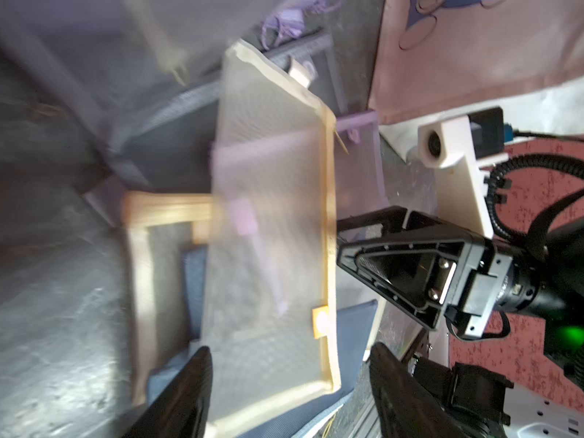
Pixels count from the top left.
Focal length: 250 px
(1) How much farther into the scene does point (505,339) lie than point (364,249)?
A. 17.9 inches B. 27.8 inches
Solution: A
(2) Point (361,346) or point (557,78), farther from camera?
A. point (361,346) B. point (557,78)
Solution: A
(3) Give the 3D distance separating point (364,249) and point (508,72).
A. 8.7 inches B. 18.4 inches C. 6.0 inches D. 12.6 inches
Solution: A
